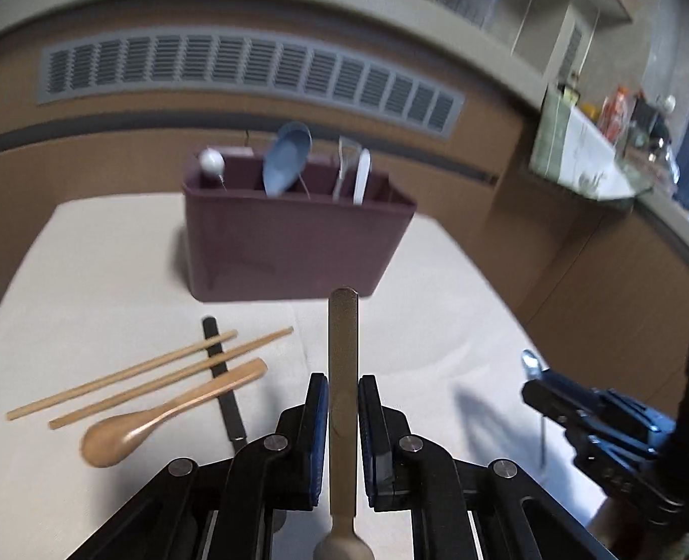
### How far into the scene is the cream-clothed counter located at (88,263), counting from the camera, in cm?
22.6cm

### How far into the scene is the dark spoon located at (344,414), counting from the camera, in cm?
9.8cm

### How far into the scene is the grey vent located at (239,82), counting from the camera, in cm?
29.1cm

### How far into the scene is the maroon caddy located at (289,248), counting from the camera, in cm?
23.1cm

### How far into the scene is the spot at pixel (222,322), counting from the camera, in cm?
23.1cm

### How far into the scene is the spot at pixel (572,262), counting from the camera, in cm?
69.6cm

